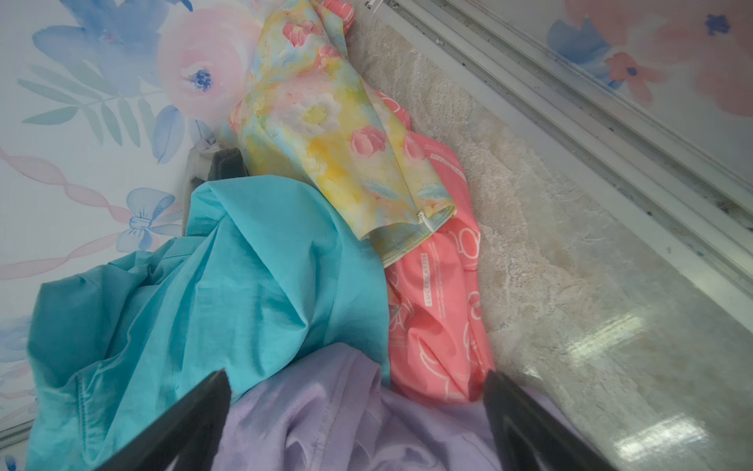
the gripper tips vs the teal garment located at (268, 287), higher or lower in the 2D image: lower
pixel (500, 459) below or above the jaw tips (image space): below
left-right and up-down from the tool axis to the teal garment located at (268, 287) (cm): left: 7; down: 4
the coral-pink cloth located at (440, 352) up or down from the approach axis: down
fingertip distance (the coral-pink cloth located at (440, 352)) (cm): 13
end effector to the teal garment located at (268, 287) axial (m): 0.10
